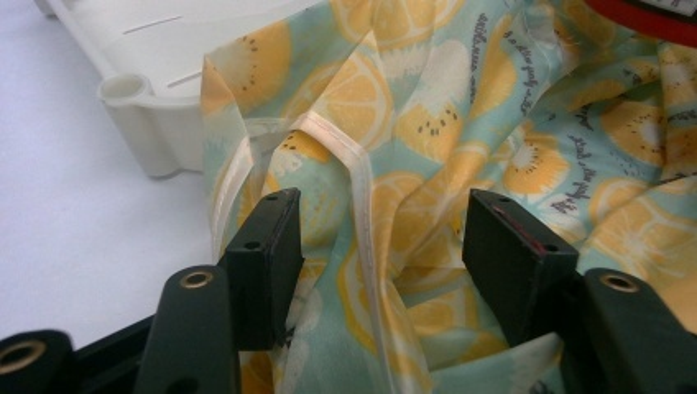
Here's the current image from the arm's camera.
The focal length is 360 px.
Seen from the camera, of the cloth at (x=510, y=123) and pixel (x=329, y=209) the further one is the cloth at (x=510, y=123).
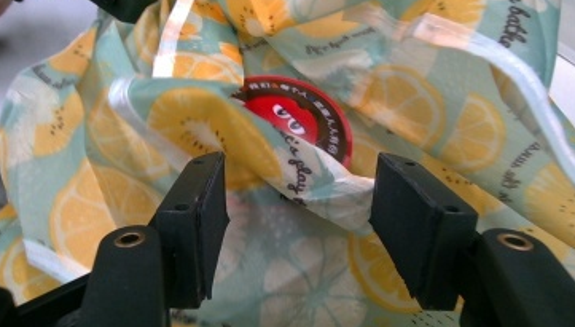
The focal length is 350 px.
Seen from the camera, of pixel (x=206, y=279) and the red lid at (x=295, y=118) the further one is the red lid at (x=295, y=118).
